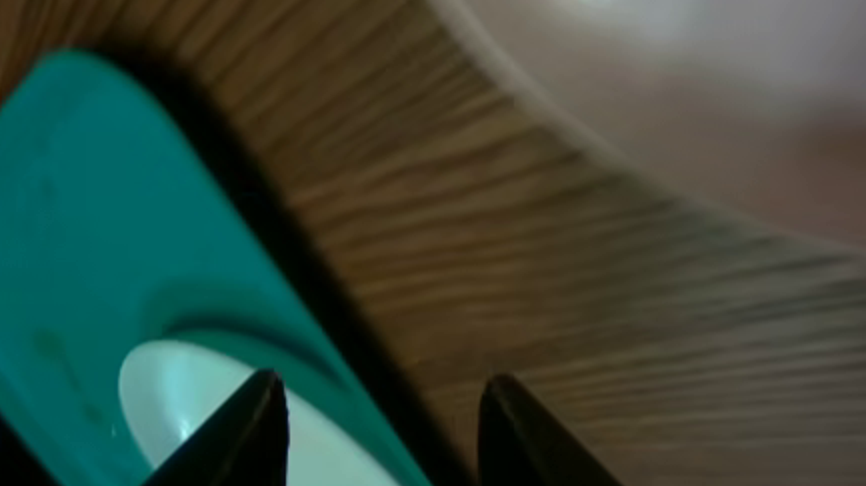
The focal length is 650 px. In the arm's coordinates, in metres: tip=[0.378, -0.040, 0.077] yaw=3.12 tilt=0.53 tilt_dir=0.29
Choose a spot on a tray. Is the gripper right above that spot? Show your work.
Tray: at (27, 273)
Going straight down, the gripper lands at: (554, 144)
Offset right in the picture ≈ -0.278 m
Offset up in the picture ≈ -0.167 m
Picture right, in the arm's axes = (cos(yaw), sin(yaw)) = (cos(3.12), sin(3.12)) = (-1.000, 0.022)
Picture up, in the arm's axes = (-sin(yaw), cos(yaw)) = (-0.022, -1.000)
Move = offset right * picture right + offset up * picture up = -0.278 * (-1.000, 0.022) + (-0.167) * (-0.022, -1.000) = (0.282, 0.161) m
New position = tip + move = (0.378, -0.040) + (0.282, 0.161) = (0.660, 0.121) m
Distance to move = sqrt(0.282^2 + 0.161^2) = 0.325 m
Lined up (within 0.02 m)? 0.325 >= 0.02, so no
